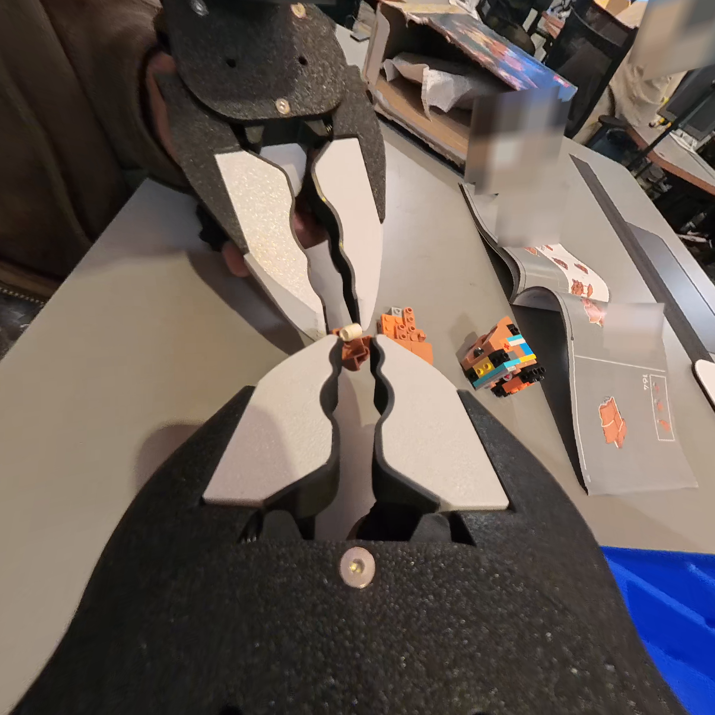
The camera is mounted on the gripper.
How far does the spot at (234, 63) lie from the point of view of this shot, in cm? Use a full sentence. From the look of it, the spot at (234, 63) is 12.3cm from the camera.
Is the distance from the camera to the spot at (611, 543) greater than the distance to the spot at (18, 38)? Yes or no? yes
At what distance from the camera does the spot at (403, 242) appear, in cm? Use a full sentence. The camera depth at the spot at (403, 242) is 27.7cm.
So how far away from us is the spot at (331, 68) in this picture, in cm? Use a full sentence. The spot at (331, 68) lies at roughly 13.5cm from the camera.
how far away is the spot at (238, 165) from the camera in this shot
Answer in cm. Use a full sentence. From where the picture was taken, the spot at (238, 165) is about 12.8cm away.
